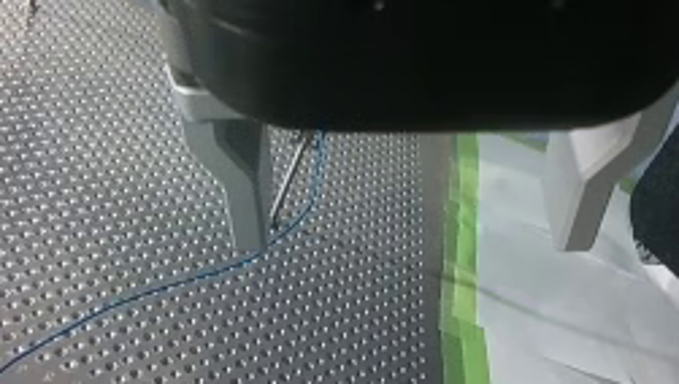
What's the distance to the white sheet at 601,369 from the camera position?
Answer:
Somewhere near 88.8 cm.
What's the distance to the narrow post at 290,174 from the camera position?
Answer:
Somewhere near 81.9 cm.
What's the distance to the point at 363,382 from the camera position?
Answer:
Somewhere near 73.9 cm.
What's the distance to the point at 447,166 from the camera position?
Answer:
Somewhere near 108.3 cm.
What's the distance to the point at 645,328 from the camera position?
Answer:
Somewhere near 98.3 cm.
What's the distance to the point at 282,206 from the camera position?
Answer:
Somewhere near 88.7 cm.
From this vantage point, how far off is the point at 177,144?
Answer:
The camera is 90.3 cm from the point at 177,144.
What's the distance from my viewpoint to the point at 358,179?
Answer:
That's 98.1 cm.
